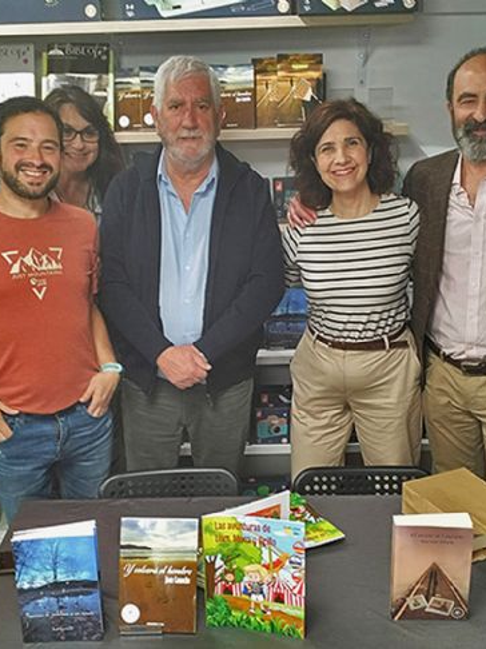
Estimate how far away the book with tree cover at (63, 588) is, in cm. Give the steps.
Opposite edges: (57, 525), (57, 642)
True size ≈ 19.9 cm
Apparent size = 642 − 525 = 117 px
Focal length ≈ 720 px
Depth = focal length × true size ÷ apparent size = 720 × 19.9 ÷ 117 = 122.5 cm
